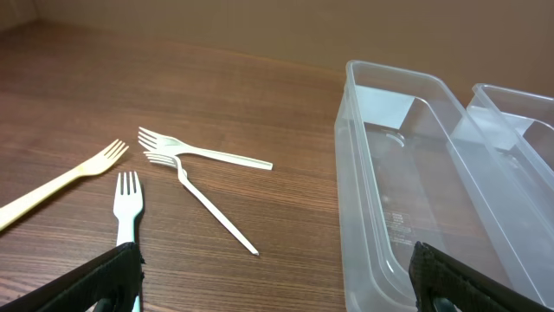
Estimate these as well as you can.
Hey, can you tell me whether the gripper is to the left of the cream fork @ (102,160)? no
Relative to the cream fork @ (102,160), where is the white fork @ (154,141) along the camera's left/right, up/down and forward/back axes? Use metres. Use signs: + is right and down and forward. 0.041, -0.023, 0.038
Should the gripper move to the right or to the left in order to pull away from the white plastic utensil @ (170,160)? right
